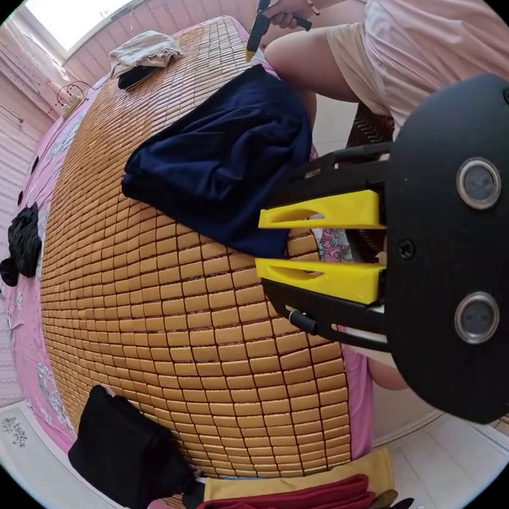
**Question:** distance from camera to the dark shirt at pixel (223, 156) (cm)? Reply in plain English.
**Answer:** 27.7 cm, roughly.

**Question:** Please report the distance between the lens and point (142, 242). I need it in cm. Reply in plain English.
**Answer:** About 28.8 cm.

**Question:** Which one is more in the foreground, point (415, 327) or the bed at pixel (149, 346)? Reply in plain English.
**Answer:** Closer: point (415, 327)

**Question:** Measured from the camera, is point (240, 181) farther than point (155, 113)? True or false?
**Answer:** False

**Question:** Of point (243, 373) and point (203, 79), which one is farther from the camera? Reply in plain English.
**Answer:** I think point (203, 79).

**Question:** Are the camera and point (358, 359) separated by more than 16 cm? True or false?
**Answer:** True

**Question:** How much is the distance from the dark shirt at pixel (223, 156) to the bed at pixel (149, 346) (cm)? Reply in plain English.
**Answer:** Just about 32.3 cm.

